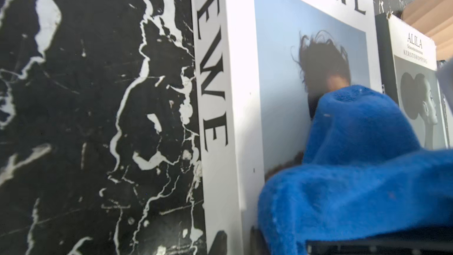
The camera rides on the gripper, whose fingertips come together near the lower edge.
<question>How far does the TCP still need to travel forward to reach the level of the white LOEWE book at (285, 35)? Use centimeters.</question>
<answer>Roughly 8.0 cm.</answer>
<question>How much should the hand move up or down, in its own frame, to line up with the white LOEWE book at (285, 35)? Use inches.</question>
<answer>It's 3.2 in up.</answer>
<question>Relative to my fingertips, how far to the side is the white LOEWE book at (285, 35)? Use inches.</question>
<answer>It's 1.2 in to the right.</answer>
